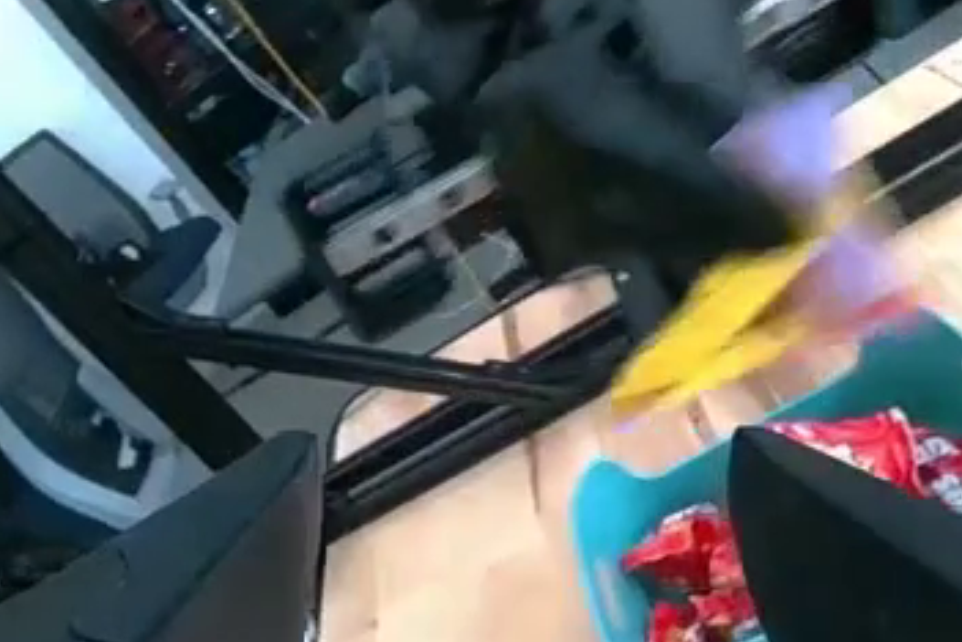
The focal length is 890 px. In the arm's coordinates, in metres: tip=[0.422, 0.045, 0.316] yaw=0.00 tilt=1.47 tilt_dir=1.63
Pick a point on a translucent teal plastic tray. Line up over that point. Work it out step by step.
Translucent teal plastic tray: pixel (925, 371)
Spot straight below the gripper: below the picture
Error right in the picture ≈ 0.096 m
Error up in the picture ≈ 0.287 m
Picture right, in the arm's axes = (cos(yaw), sin(yaw)) = (cos(0.00), sin(0.00)) = (1.000, 0.000)
Picture up, in the arm's axes = (-sin(yaw), cos(yaw)) = (0.000, 1.000)
Move = error right × picture right + error up × picture up = 0.096 × (1.000, 0.000) + 0.287 × (0.000, 1.000) = (0.096, 0.287) m
New position = tip + move = (0.422, 0.045) + (0.096, 0.287) = (0.518, 0.332) m
Length of the move = √(0.096² + 0.287²) = 0.303 m
Lined up before the move (within 0.02 m)? 0.303 ≥ 0.02, so no
